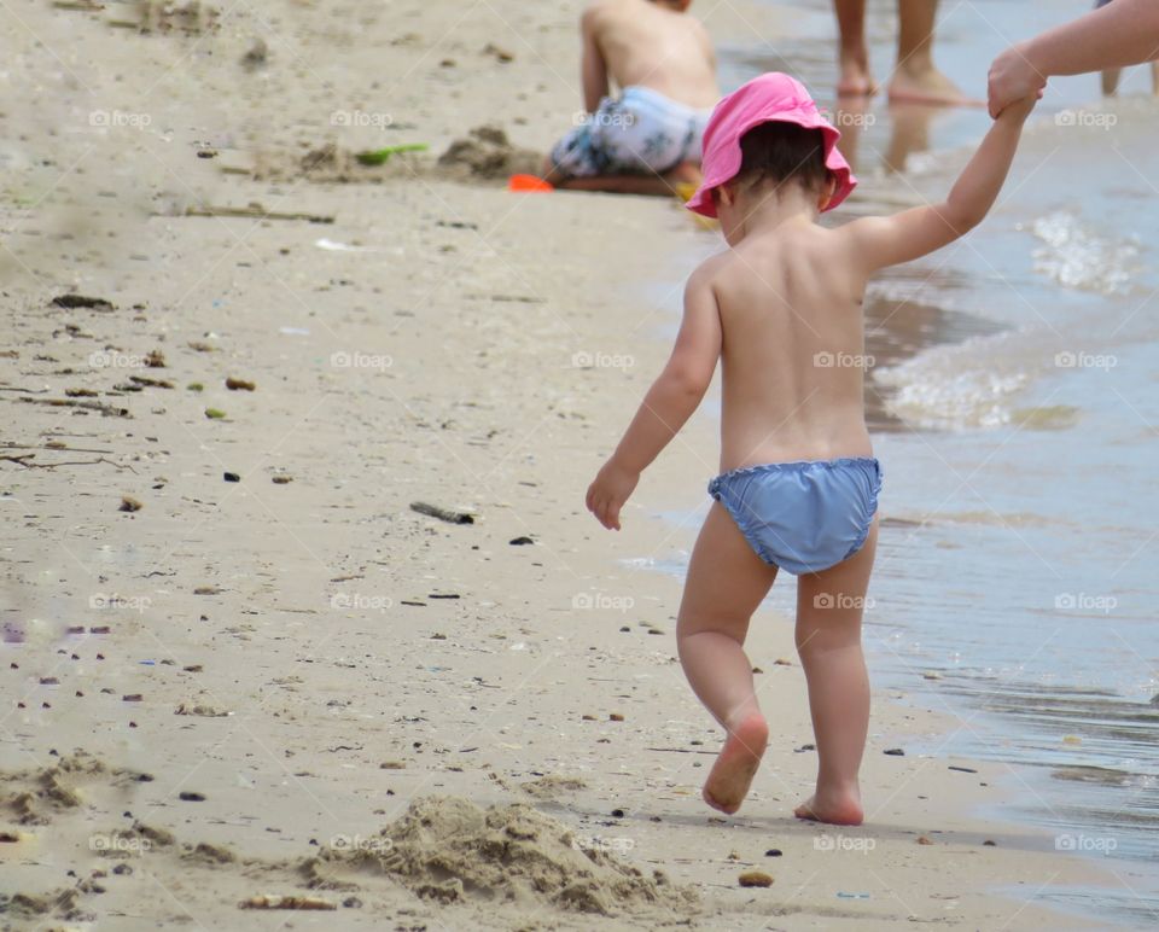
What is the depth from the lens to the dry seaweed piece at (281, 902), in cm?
456.6
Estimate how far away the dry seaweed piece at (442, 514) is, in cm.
830.5
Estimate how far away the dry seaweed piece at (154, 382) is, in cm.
940.6
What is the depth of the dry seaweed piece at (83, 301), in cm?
1055.5
